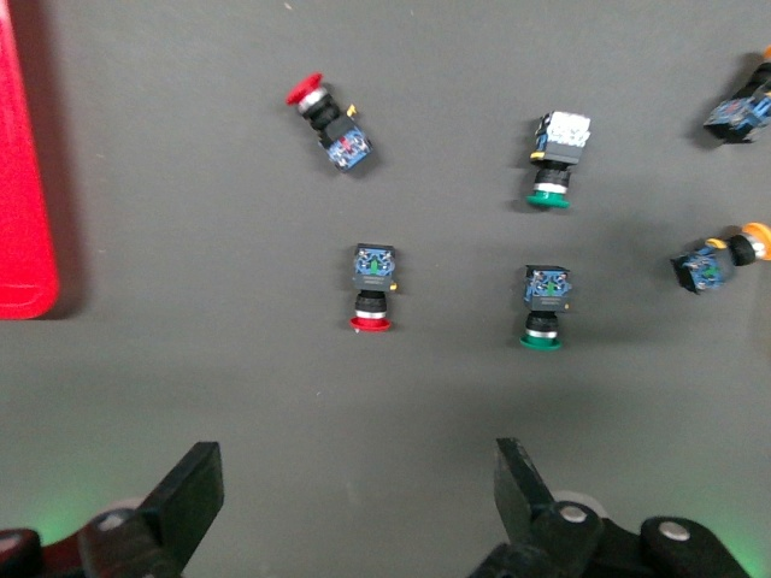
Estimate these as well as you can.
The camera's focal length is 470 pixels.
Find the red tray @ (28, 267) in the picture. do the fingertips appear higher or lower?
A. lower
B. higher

A

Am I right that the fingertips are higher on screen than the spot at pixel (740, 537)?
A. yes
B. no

A

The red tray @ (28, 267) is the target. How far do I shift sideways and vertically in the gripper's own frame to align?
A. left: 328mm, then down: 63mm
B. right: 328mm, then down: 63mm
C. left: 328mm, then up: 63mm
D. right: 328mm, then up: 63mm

C

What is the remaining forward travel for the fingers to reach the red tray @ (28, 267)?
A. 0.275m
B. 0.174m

A

